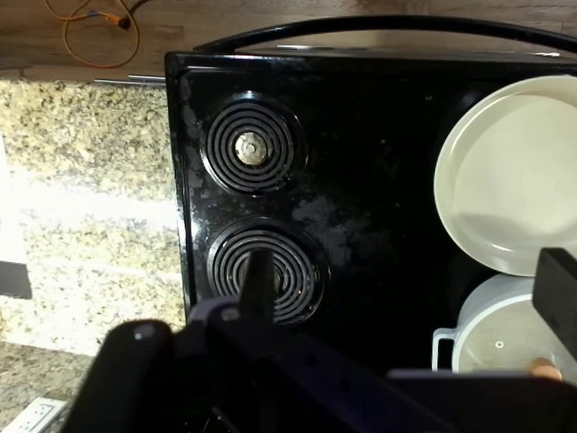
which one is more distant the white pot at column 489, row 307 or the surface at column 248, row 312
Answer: the white pot at column 489, row 307
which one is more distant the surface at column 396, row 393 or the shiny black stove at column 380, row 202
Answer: the shiny black stove at column 380, row 202
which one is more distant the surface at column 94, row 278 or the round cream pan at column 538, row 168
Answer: the surface at column 94, row 278
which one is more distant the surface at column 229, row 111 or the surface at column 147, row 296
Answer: the surface at column 147, row 296
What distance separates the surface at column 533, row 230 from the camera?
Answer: 29.8 in
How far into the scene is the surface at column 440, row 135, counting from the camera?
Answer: 29.6 in
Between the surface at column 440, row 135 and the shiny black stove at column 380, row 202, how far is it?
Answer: 5.7 in
